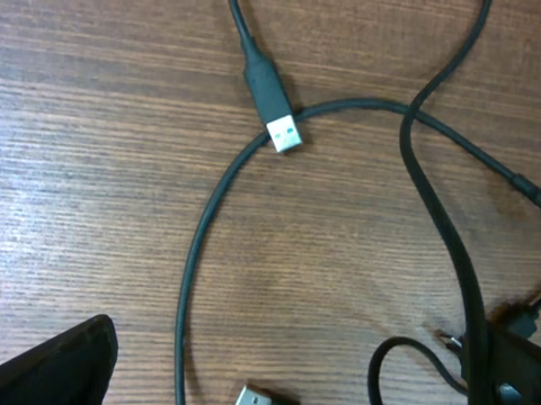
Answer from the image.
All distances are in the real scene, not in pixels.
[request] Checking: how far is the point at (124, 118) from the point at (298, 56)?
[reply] 8.2 centimeters.
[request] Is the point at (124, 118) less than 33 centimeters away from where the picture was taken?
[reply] Yes.
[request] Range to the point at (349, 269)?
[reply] 16.4 centimeters.
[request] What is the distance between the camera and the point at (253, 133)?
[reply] 16.4 centimeters.
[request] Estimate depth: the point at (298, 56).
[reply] 16.8 centimeters.
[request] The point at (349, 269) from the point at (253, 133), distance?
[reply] 7.5 centimeters.
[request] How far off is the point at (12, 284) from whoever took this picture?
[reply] 15.3 centimeters.
